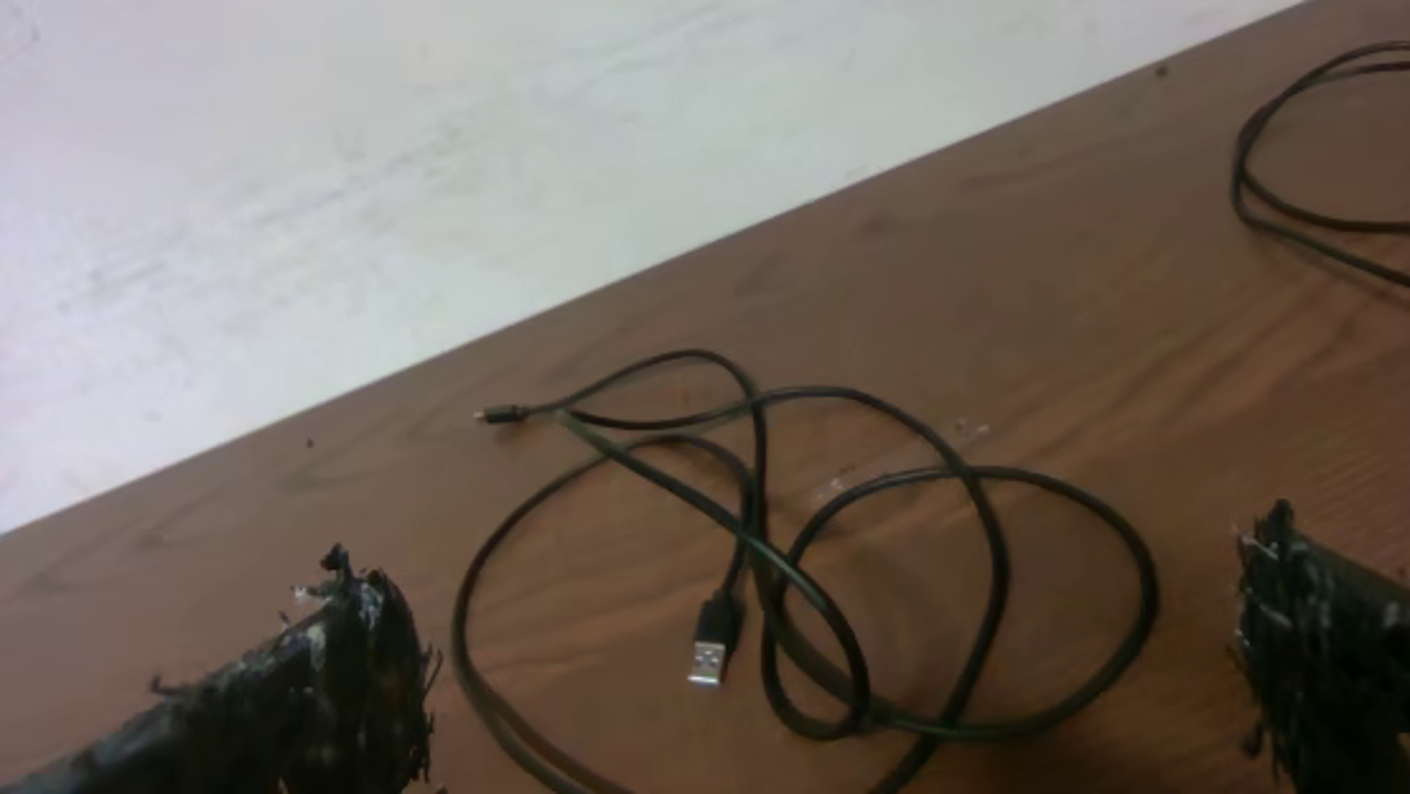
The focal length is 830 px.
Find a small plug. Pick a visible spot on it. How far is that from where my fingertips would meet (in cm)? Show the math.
Where the fingertips would meet: at (805, 635), depth ≈ 9.5 cm
Small plug: at (721, 612), depth ≈ 32.0 cm
Ahead = object depth - fingertip depth = 32.0 - 9.5 = 22.5 cm
Right of the fingertips ≈ -3.3 cm
Down from the fingertips ≈ 7.4 cm
Straight-line distance = √(ahead² + right² + down²) = √(22.5² + (-3.3)² + 7.4²) = 23.9 cm
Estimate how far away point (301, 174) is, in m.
0.556
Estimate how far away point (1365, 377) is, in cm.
30.8
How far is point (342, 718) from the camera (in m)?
0.081
